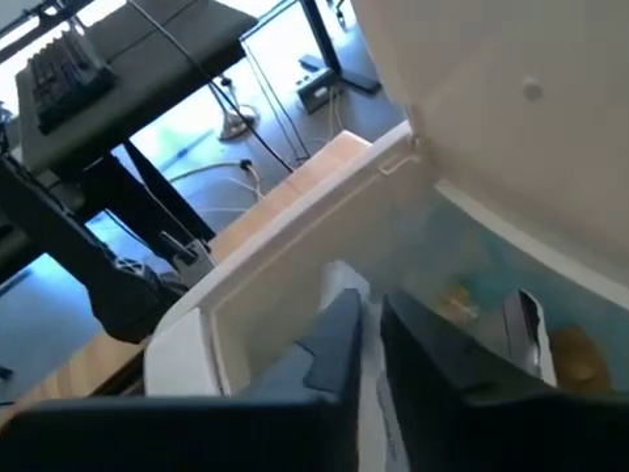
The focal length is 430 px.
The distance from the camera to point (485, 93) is 14.3 cm.
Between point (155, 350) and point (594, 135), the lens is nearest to point (594, 135).
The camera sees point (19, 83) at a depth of 91.4 cm.
